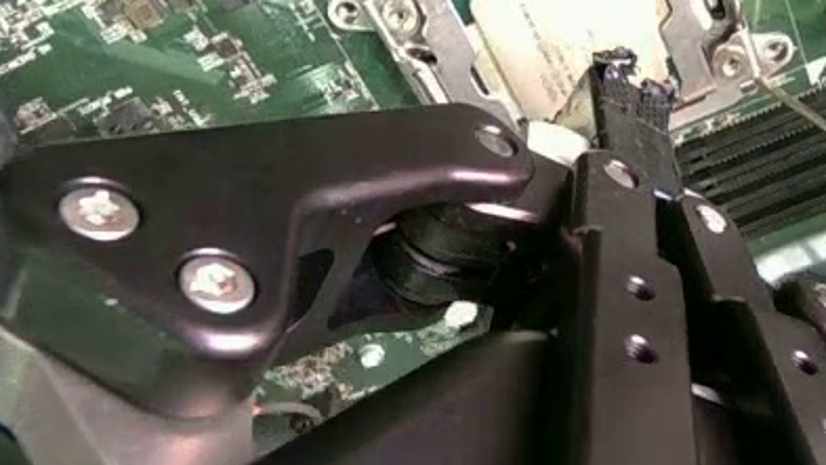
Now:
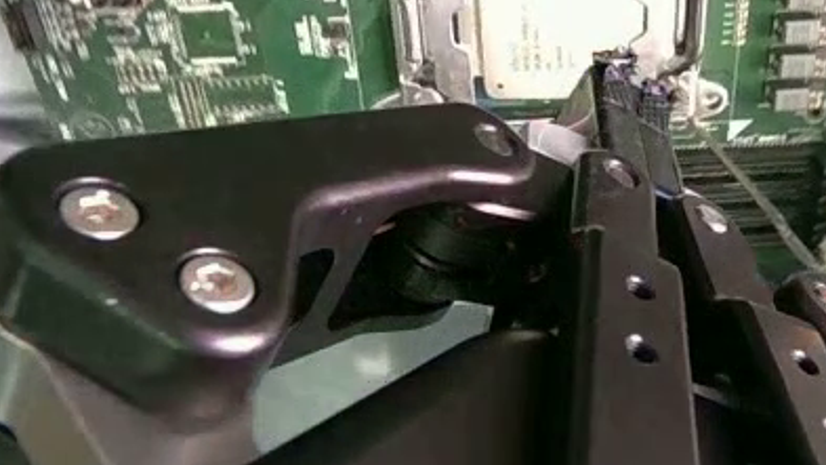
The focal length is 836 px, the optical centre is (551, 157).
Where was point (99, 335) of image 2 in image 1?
on the gripper
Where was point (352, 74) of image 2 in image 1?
hidden
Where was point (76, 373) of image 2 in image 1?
on the gripper
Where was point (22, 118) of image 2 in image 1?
hidden
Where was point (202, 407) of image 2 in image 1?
on the gripper
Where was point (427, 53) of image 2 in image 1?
hidden
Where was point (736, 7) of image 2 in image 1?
out of view
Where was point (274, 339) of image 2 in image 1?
on the gripper
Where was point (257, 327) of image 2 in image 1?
on the gripper
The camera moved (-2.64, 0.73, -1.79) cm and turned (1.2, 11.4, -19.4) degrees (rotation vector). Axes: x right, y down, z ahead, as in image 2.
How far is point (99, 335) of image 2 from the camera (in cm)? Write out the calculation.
In image 1: it moves with the camera, so can't triangulate
Depth by eye ≈ 6.5 cm
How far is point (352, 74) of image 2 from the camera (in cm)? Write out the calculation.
In image 1: hidden, so can't triangulate
Depth by eye ≈ 23.3 cm
